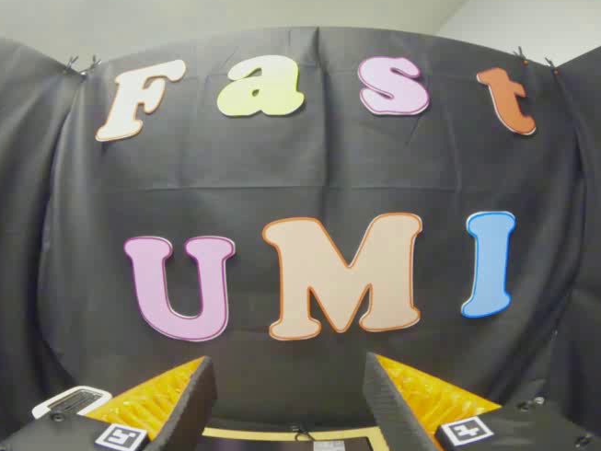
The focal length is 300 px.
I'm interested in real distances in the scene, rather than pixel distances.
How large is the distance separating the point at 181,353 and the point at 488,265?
807mm

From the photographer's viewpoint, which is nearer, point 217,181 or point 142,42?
point 217,181

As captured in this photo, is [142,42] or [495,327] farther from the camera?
[142,42]

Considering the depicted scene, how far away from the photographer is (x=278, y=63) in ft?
2.392

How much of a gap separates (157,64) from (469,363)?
1.343 metres

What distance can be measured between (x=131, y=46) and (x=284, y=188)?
96.1 cm

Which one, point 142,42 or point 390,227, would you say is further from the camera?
point 142,42

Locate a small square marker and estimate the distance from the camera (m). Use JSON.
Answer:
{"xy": [121, 437], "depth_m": 0.052}

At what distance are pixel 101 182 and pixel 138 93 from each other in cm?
33.0

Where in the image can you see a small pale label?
(329, 448)

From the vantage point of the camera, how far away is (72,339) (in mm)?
637

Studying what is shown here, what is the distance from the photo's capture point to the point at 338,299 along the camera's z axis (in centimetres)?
64.4

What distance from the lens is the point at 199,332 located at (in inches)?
25.36

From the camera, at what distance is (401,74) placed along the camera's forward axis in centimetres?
72.5

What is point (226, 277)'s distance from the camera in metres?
0.655

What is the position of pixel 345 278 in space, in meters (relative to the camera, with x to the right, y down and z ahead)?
(0.100, 0.132, 0.648)

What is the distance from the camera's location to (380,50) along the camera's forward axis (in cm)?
72.8

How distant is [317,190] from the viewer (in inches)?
26.56

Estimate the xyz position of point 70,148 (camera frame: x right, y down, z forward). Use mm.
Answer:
(-709, -289, 708)
